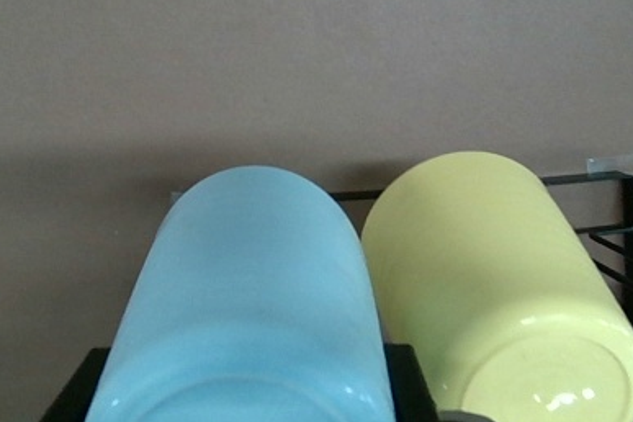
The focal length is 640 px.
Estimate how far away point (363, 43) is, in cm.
31.3
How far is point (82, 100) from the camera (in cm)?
31.0
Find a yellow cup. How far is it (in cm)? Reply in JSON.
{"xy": [486, 280], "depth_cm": 17.0}
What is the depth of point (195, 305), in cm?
12.8
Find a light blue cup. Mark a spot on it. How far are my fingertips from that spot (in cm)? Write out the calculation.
Where the fingertips would meet: pixel (253, 372), depth ≈ 16.4 cm
Light blue cup: pixel (242, 404), depth ≈ 11.1 cm
Ahead = object depth - fingertip depth = 11.1 - 16.4 = -5.3 cm
Right of the fingertips ≈ 0.2 cm
Down from the fingertips ≈ -1.4 cm
Straight-line distance = √(ahead² + right² + down²) = √((-5.3)² + 0.2² + (-1.4)²) = 5.5 cm
